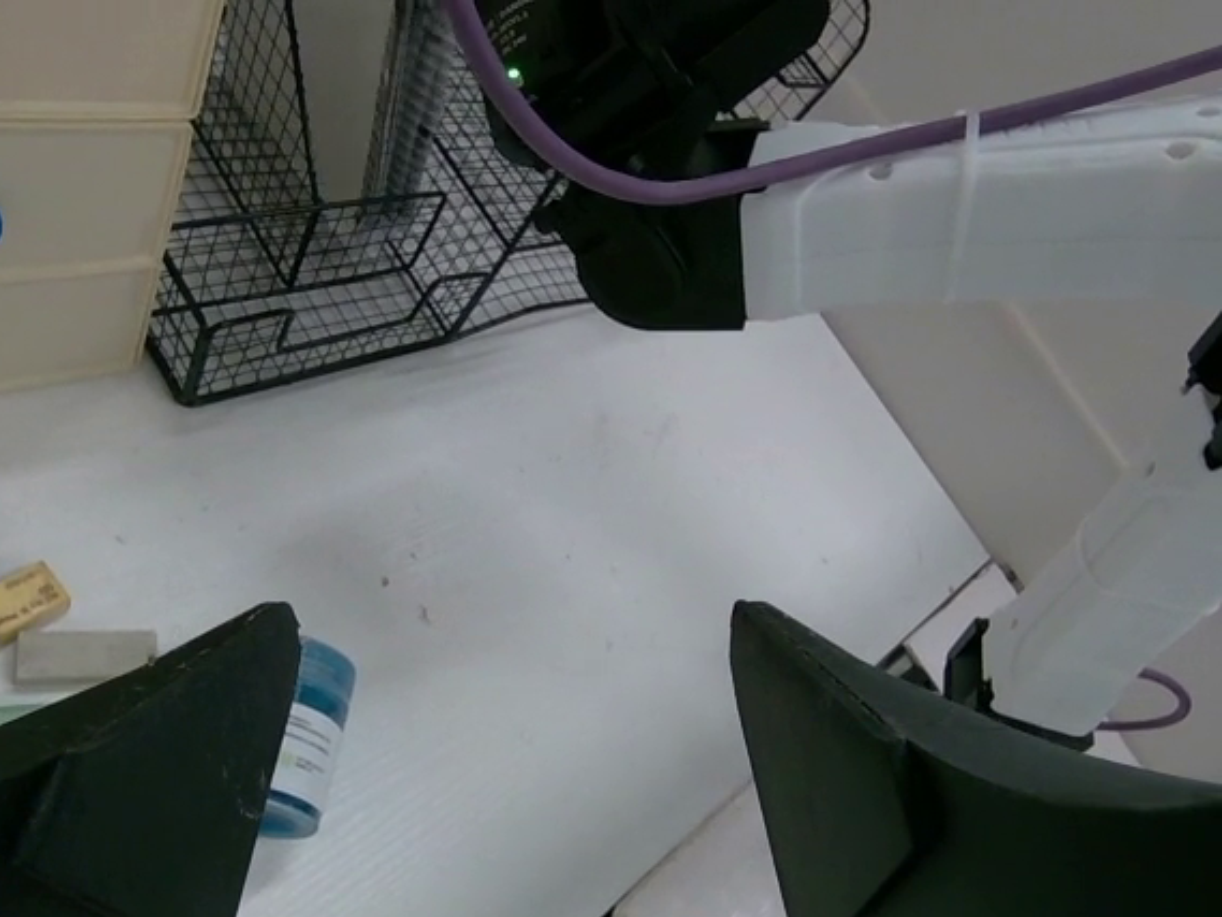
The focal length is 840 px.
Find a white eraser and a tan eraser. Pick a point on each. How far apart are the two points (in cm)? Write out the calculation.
White eraser: at (84, 653), depth ≈ 35.7 cm
Tan eraser: at (20, 600), depth ≈ 35.0 cm
Difference in the image plane ≈ 3.3 cm
Depth difference = 35.7 − 35.0 = 0.7 cm
Total distance = √(difference in the image plane² + depth difference²) = √(3.3² + 0.7²) = 3.4 cm
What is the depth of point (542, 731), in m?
0.460
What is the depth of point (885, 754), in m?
0.081
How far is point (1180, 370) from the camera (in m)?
0.643
